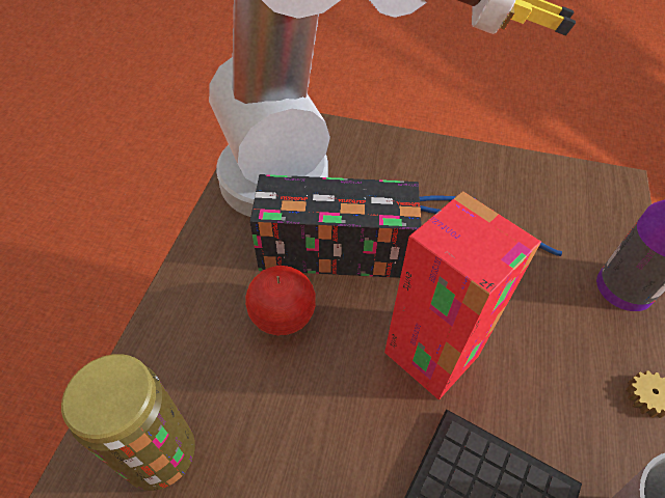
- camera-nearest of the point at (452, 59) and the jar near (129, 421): jar near (129, 421)
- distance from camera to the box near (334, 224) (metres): 0.529
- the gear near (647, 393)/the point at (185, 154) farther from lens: point at (185, 154)
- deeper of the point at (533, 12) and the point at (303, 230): point at (533, 12)
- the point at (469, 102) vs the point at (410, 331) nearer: point at (410, 331)
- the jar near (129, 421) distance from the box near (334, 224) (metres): 0.269
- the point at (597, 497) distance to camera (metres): 0.459
